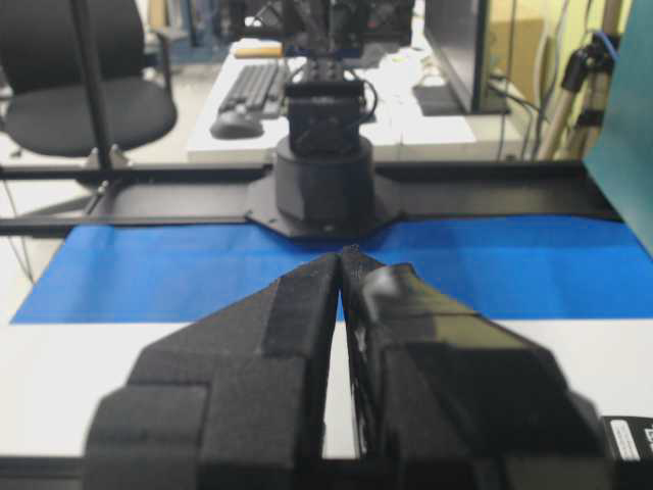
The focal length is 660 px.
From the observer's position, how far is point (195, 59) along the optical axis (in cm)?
396.2

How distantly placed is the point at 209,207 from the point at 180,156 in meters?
1.894

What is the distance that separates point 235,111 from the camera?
4.066 feet

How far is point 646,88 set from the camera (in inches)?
30.57

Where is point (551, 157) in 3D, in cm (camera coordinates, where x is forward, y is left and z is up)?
(107.5, -37.1, 15.6)

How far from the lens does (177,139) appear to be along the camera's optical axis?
9.353 ft

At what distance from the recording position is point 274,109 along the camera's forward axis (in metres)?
1.254

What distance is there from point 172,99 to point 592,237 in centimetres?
161.9

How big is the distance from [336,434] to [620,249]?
0.488 meters

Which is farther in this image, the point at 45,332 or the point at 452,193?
the point at 452,193

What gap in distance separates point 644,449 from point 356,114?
1.702 ft

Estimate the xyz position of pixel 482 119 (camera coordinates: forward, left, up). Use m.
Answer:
(1.215, -0.292, 0.246)

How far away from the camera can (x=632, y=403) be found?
0.428 meters

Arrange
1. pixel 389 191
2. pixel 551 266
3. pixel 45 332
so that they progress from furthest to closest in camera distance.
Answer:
pixel 389 191, pixel 551 266, pixel 45 332

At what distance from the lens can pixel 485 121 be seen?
121.0 cm

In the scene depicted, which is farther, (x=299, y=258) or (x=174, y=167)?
(x=174, y=167)

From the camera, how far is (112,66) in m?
2.147

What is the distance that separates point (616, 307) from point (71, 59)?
193.2 centimetres

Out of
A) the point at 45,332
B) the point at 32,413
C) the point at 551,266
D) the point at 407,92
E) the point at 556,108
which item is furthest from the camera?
the point at 407,92

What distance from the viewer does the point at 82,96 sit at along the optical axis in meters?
2.131

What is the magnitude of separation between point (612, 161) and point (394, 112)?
47.4 centimetres

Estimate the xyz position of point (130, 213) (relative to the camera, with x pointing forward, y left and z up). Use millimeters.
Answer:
(843, 245, 51)

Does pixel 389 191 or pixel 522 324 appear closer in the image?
pixel 522 324
